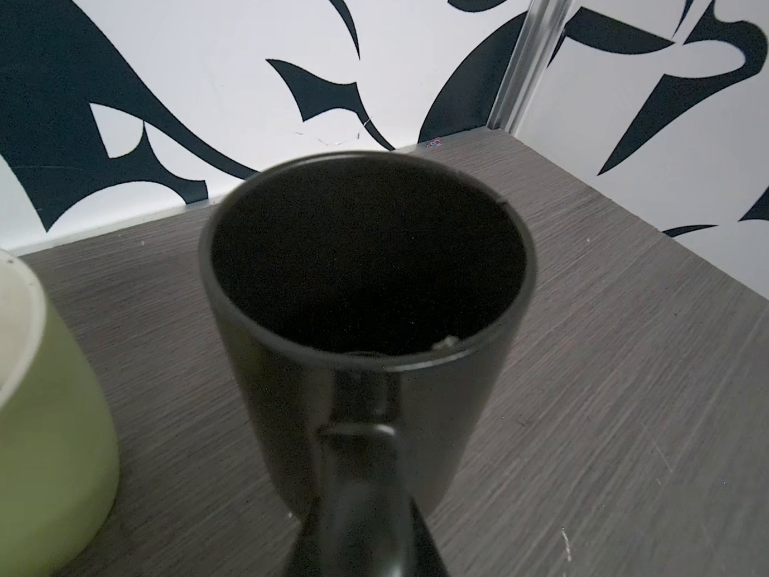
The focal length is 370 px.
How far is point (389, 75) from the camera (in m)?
0.383
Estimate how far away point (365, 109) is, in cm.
39.0
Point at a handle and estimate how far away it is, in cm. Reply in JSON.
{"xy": [366, 567], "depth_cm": 5.7}
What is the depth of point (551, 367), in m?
0.252
